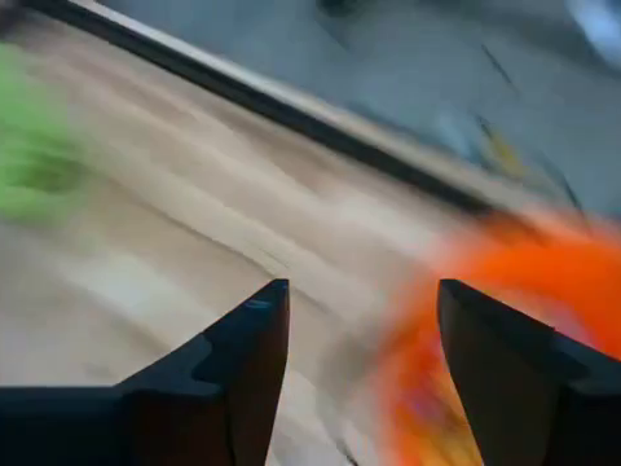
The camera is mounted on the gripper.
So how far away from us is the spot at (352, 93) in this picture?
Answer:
1.171 meters
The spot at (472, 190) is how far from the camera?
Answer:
0.343 meters
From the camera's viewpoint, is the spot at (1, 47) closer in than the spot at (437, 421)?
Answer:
No
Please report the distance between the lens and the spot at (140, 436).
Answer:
0.036 meters
